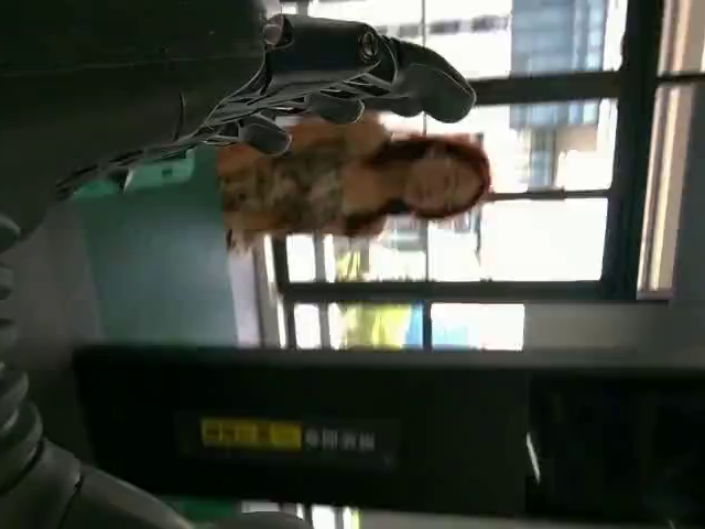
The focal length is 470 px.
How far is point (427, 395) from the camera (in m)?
0.368
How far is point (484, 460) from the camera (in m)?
0.367
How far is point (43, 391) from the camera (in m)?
0.388
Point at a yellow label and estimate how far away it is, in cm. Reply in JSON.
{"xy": [251, 434], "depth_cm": 39.8}
